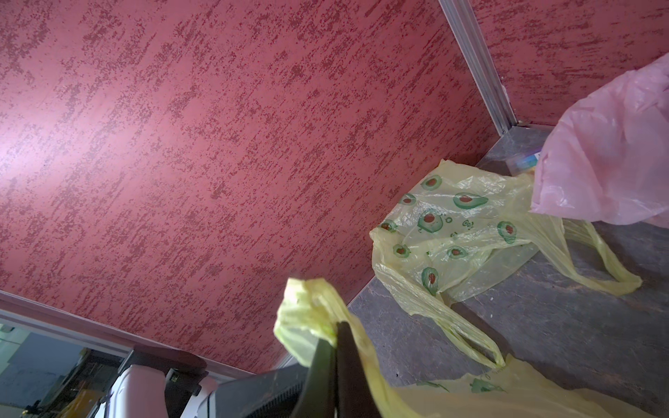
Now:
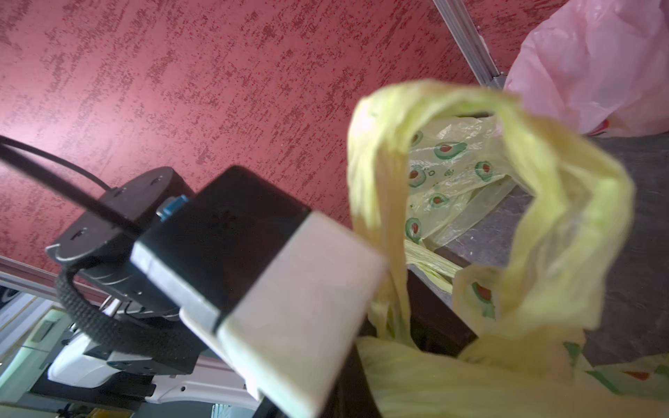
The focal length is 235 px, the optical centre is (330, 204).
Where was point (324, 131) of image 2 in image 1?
[343, 169]
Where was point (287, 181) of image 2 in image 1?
[301, 217]
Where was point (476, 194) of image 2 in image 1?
[496, 251]
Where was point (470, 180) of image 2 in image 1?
[492, 238]
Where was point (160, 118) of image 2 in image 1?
[177, 153]
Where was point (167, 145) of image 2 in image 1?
[182, 179]
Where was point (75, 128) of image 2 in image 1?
[85, 159]
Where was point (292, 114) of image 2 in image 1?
[313, 152]
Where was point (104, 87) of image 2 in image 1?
[121, 119]
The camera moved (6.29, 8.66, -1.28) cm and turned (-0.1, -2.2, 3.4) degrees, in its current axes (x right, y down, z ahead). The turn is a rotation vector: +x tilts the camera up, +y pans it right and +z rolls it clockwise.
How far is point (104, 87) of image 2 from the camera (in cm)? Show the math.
Match in image 1: (121, 119)
Lens distortion: small, but non-square pixels can throw off triangulation
Depth by eye ≈ 43.7 cm
